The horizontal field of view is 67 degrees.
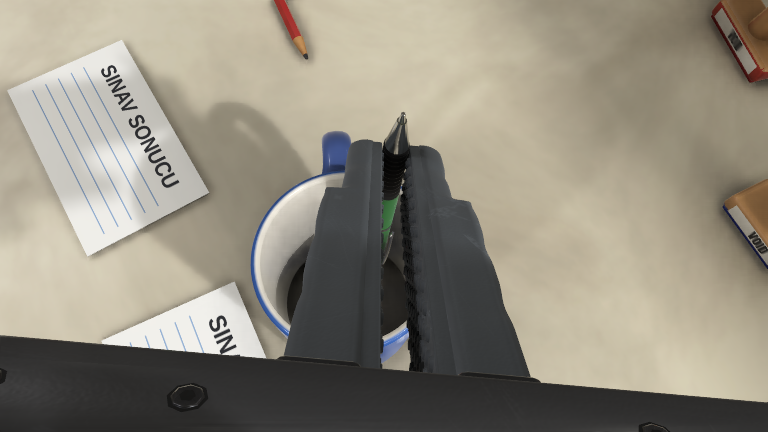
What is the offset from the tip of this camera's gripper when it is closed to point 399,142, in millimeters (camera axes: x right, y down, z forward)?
(2, -9, -19)

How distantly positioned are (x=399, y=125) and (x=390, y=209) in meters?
0.057

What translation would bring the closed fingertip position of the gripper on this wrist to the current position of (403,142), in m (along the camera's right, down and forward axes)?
(0.004, -0.009, -0.018)

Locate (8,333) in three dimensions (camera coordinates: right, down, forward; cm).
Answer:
(-20.4, 6.4, 31.7)

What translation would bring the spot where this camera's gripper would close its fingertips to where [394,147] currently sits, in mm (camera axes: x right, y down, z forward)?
(1, -8, -17)

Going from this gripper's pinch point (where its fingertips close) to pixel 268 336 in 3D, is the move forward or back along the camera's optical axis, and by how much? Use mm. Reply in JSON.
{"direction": "forward", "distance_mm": 116}

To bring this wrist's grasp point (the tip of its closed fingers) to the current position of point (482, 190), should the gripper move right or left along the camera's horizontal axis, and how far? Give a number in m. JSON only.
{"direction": "right", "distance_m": 0.058}

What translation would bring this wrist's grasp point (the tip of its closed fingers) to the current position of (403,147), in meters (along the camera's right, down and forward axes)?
(0.004, -0.008, -0.016)

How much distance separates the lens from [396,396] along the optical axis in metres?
0.075

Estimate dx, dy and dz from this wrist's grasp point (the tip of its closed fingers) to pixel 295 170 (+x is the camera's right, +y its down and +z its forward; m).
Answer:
(-0.057, -0.013, 0.152)

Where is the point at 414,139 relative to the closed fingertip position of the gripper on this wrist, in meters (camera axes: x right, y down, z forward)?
(0.017, -0.034, 0.164)

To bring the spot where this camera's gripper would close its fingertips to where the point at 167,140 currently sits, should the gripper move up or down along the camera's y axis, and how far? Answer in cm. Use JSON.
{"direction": "up", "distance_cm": 3.2}

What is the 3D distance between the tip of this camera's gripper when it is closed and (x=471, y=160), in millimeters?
170

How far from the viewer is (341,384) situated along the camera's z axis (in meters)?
0.076

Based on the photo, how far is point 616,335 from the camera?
13.14 inches

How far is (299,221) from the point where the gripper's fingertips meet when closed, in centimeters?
8.5

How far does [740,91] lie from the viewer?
1.302ft

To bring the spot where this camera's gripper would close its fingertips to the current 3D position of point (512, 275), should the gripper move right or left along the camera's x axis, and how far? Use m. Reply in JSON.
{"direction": "right", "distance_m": 0.073}
